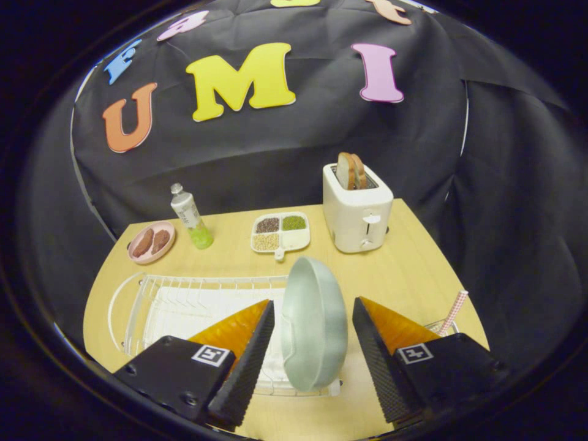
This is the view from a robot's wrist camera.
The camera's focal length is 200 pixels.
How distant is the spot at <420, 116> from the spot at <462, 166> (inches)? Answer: 12.7 in
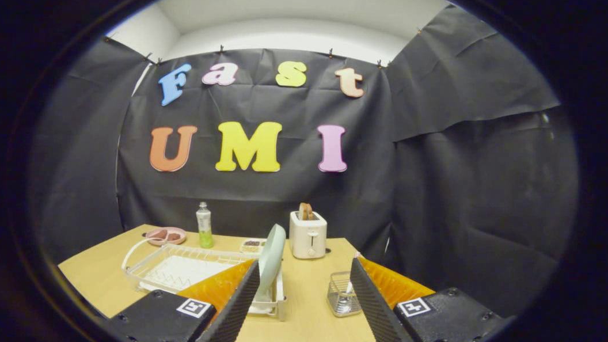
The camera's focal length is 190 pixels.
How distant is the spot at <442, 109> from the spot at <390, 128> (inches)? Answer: 18.6 in
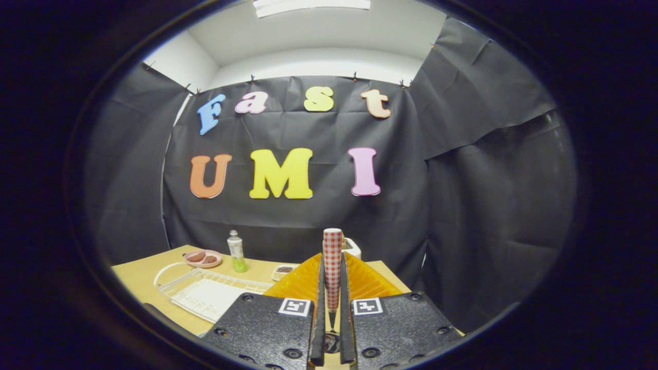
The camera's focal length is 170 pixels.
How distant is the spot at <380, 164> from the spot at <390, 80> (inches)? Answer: 35.5 in
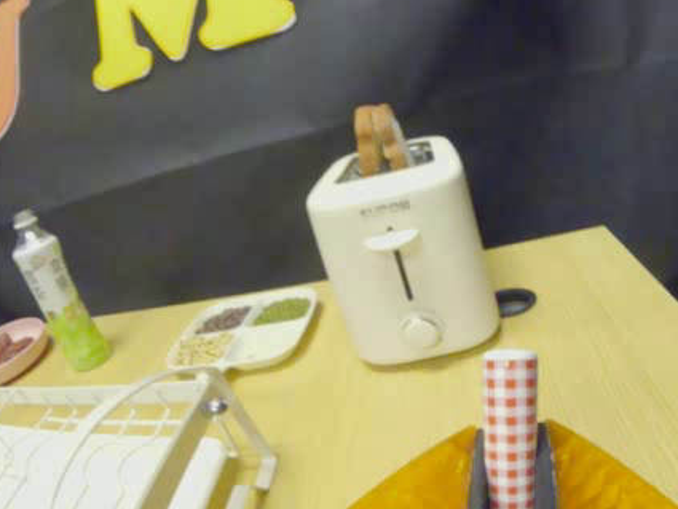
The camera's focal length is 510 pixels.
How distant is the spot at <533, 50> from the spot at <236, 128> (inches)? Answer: 16.4 in
